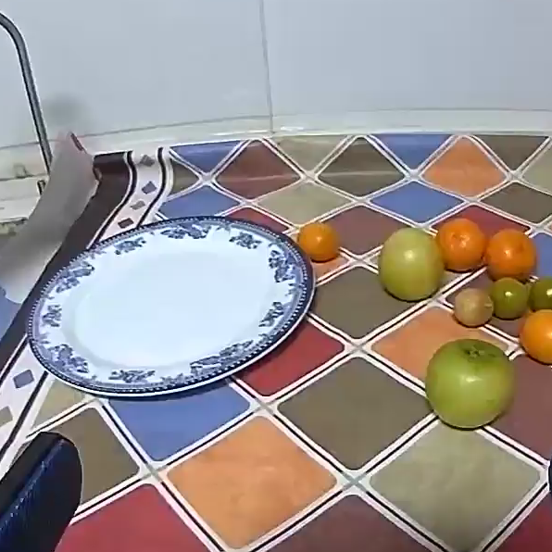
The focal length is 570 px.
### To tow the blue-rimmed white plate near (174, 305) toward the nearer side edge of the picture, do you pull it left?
Yes

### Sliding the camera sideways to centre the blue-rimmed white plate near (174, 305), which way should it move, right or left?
Left

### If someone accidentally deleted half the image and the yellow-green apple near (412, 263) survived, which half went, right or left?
Left

